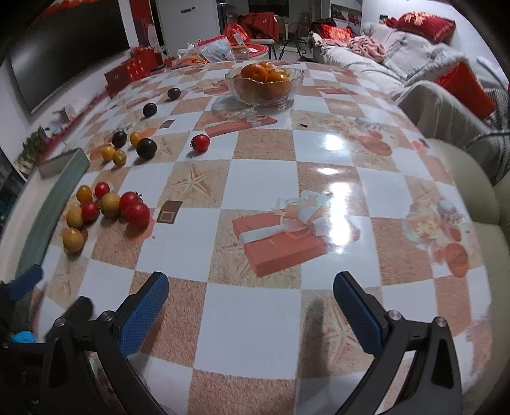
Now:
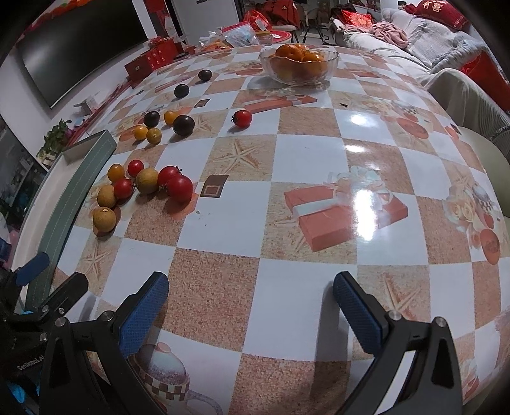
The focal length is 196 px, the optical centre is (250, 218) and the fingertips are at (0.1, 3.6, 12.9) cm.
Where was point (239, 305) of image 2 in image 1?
[189, 325]
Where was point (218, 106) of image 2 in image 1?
[180, 128]
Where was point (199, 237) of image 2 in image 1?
[154, 261]
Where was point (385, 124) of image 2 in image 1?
[345, 143]
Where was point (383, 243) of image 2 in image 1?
[332, 267]
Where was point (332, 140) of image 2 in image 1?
[286, 164]
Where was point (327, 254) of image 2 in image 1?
[271, 280]
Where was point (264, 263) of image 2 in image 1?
[211, 288]
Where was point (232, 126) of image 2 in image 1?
[191, 150]
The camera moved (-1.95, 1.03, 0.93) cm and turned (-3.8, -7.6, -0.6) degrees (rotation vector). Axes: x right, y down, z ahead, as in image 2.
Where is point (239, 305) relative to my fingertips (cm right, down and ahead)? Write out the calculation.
Match in image 1: (189, 325)
Lens distortion: too large to triangulate
Estimated depth ~ 11.4 cm
Right of the camera ~ -0.7 cm
Down from the camera ~ 5.4 cm
Offset = (right, down, depth) - fingertips = (-0.7, 5.4, 11.4) - (0.1, 3.6, 12.9) = (-0.8, 1.8, -1.5) cm
Between the fingers? maybe
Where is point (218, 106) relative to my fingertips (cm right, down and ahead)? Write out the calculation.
Match in image 1: (180, 128)
Lens distortion: too large to triangulate
Estimated depth ~ 23.7 cm
Right of the camera ~ -4.4 cm
Down from the camera ~ -15.4 cm
Offset = (right, down, depth) - fingertips = (-4.4, -15.4, 23.7) - (0.1, 3.6, 12.9) = (-4.5, -19.0, 10.8) cm
Between the fingers? no
